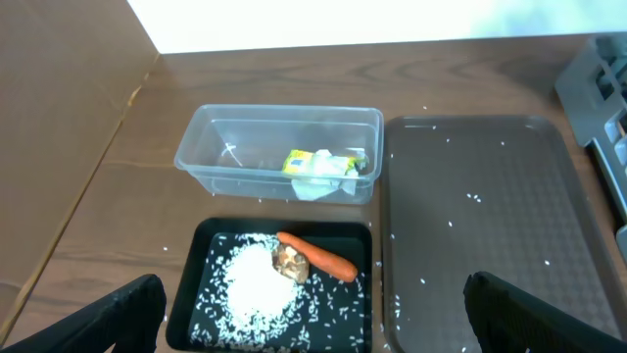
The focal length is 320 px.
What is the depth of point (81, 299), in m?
0.50
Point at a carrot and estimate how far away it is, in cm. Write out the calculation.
Pixel: (325, 260)
Opposite edges: (277, 234), (356, 276)
Span in the image = sqrt((356 - 277)**2 + (276 - 234)**2) = 89 px
Physical span ~ 13.5 cm
Depth = focal length * physical span / span in the image = 320 * 13.5 / 89 = 48.5 cm
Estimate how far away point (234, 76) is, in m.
0.74
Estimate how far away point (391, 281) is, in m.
0.45
